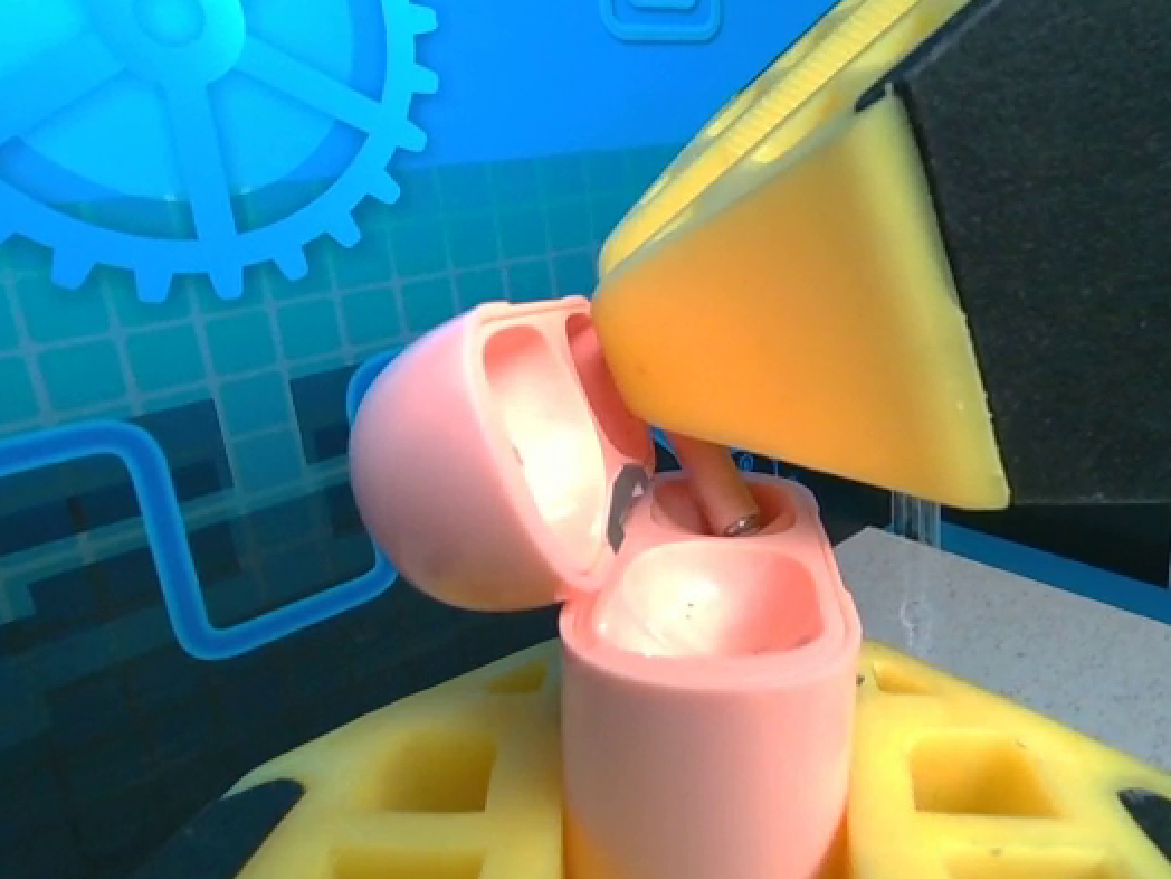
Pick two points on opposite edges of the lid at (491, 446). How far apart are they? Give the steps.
Actual size ≈ 2.1 cm
Endpoints: (436, 328), (562, 598)
Size in the image = √((562 − 436)² + (598 − 328)²) = 298 px
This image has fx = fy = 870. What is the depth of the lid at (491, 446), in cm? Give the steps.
Distance from the camera = focal length × actual size / size in the image = 870 × 2.1 / 298 = 6.1 cm
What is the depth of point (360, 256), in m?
0.519
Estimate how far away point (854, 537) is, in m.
0.883
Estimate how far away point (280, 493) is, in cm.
50.5
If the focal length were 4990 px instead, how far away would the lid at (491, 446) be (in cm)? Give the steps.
Distance from the camera = focal length × actual size / size in the image = 4990 × 2.1 / 298 = 35.2 cm
